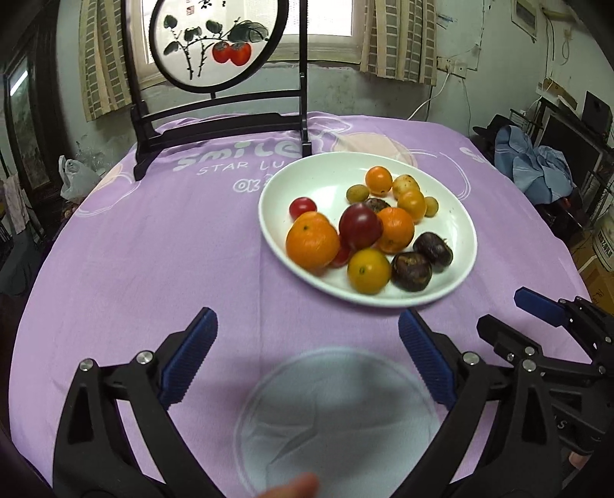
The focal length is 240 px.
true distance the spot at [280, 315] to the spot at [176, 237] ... 16.5 centimetres
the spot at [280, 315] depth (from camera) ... 19.6 centimetres
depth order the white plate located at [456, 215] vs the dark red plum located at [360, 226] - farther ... The white plate
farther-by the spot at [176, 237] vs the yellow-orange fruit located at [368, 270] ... 7.7 centimetres
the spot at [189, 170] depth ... 35.9 centimetres
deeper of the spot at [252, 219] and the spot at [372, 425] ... The spot at [252, 219]
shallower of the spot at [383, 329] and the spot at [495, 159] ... The spot at [383, 329]
